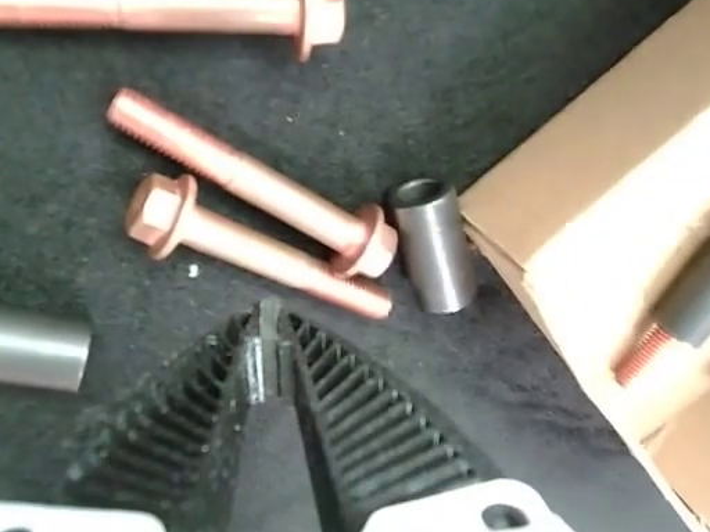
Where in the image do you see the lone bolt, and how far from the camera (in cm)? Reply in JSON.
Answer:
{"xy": [151, 7], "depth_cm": 12.5}

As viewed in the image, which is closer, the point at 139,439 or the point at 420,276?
the point at 139,439

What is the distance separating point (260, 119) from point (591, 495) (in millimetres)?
161

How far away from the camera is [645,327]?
0.195 metres

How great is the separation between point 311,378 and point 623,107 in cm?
9.9

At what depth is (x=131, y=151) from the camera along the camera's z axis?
0.142 meters

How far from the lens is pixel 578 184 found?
0.143 m

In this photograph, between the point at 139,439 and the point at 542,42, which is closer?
the point at 139,439

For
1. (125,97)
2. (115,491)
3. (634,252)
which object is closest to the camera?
(115,491)

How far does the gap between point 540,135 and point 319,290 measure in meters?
0.069

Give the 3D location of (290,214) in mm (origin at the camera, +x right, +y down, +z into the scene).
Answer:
(-15, -12, 146)

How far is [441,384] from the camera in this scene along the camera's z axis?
0.185m

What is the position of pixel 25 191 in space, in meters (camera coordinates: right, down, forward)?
(-0.075, -0.017, 0.140)

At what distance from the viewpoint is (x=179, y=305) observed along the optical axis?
0.521 ft

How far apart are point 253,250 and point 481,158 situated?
64 mm

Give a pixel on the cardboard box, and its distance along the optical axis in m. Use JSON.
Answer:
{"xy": [594, 178], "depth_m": 0.141}

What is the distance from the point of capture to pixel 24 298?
0.490ft

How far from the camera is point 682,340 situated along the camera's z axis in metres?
0.186

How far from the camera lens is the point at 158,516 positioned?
3.27 inches
